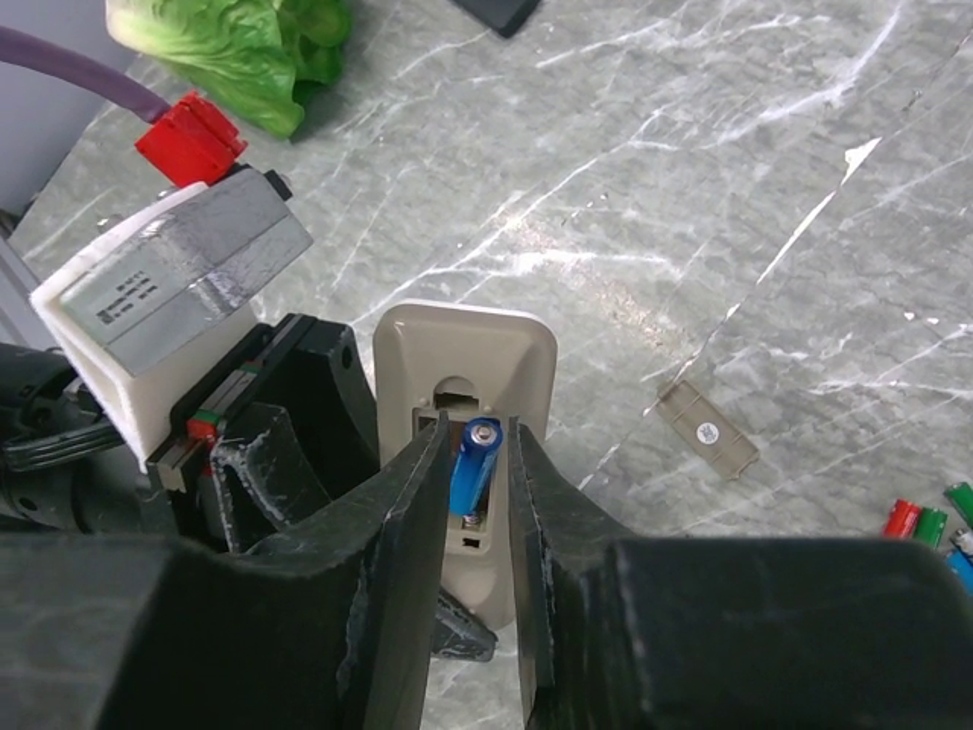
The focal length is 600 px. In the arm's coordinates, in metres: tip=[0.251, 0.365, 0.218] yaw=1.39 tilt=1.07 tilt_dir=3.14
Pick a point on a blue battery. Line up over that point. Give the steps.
Blue battery: at (475, 461)
Where the gripper would land: (490, 437)
Error right in the image ~ -0.006 m
Error up in the image ~ -0.006 m
Image right, in the arm's axes = (cos(yaw), sin(yaw)) = (cos(1.39), sin(1.39)) = (0.180, 0.984)
Image up, in the arm's axes = (-sin(yaw), cos(yaw)) = (-0.984, 0.180)
Move = error right * image right + error up * image up = -0.006 * (0.180, 0.984) + (-0.006) * (-0.984, 0.180) = (0.005, -0.007) m
Goal = tip + move = (0.251, 0.365) + (0.005, -0.007) = (0.256, 0.358) m
Length of the move = sqrt(0.005**2 + (-0.007)**2) = 0.009 m
Lined up before the move (within 0.02 m)? 0.009 < 0.02, so yes
